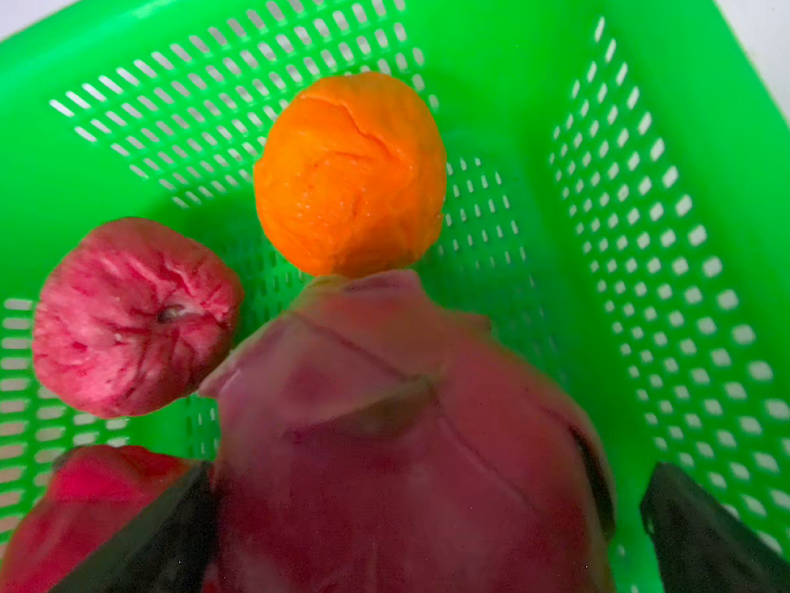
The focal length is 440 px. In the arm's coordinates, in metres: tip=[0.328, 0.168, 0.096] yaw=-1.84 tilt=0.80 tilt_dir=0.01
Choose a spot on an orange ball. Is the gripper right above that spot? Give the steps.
Orange ball: at (351, 168)
Where the gripper would land: (492, 440)
Error right in the picture ≈ -0.030 m
Error up in the picture ≈ 0.080 m
Picture right, in the arm's axes = (cos(yaw), sin(yaw)) = (cos(-1.84), sin(-1.84)) = (-0.266, -0.964)
Picture up, in the arm's axes = (-sin(yaw), cos(yaw)) = (0.964, -0.266)
Move = error right × picture right + error up × picture up = -0.030 × (-0.266, -0.964) + 0.080 × (0.964, -0.266) = (0.085, 0.008) m
Target = tip + move = (0.328, 0.168) + (0.085, 0.008) = (0.413, 0.176) m
Distance to move = √(0.085² + 0.008²) = 0.085 m
Lined up (within 0.02 m)? 0.085 ≥ 0.02, so no
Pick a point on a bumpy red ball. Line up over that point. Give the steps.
Bumpy red ball: at (132, 318)
Where the gripper would land: (492, 440)
Error right in the picture ≈ -0.115 m
Error up in the picture ≈ 0.039 m
Picture right, in the arm's axes = (cos(yaw), sin(yaw)) = (cos(-1.84), sin(-1.84)) = (-0.266, -0.964)
Picture up, in the arm's axes = (-sin(yaw), cos(yaw)) = (0.964, -0.266)
Move = error right × picture right + error up × picture up = -0.115 × (-0.266, -0.964) + 0.039 × (0.964, -0.266) = (0.068, 0.100) m
Target = tip + move = (0.328, 0.168) + (0.068, 0.100) = (0.396, 0.268) m
Distance to move = √(0.068² + 0.100²) = 0.121 m
Lined up before the move (within 0.02 m)? 0.121 ≥ 0.02, so no
